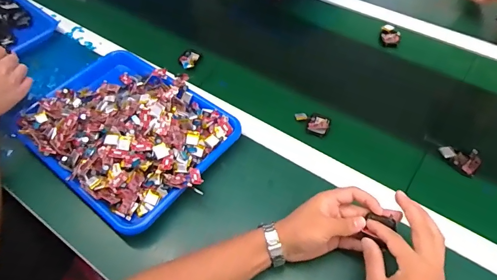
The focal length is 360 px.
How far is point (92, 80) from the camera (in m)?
0.565
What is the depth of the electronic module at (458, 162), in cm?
56.4
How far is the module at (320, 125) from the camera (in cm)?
61.9
